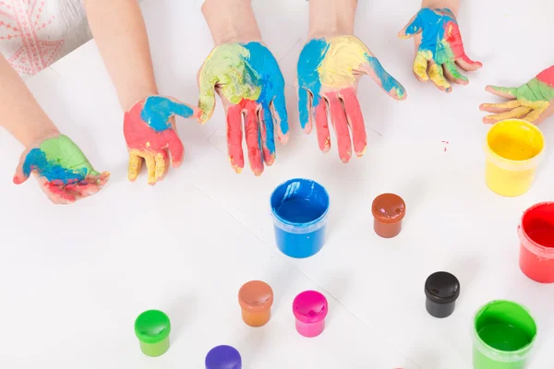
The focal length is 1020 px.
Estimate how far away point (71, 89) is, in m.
1.324
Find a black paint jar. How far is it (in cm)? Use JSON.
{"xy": [441, 293], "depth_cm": 105.2}
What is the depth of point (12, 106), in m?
1.255
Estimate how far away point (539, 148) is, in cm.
116.4
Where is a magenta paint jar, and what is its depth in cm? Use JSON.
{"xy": [310, 313], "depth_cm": 104.9}
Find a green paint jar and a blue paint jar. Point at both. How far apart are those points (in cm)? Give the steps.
Green paint jar: at (153, 332), depth ≈ 105.3 cm
Blue paint jar: at (299, 217), depth ≈ 113.6 cm
Gap in the image plane ≈ 19.1 cm
Depth gap = 113.6 - 105.3 = 8.3 cm
Total distance = √(gap in the image plane² + depth gap²) = √(19.1² + 8.3²) = 20.8 cm
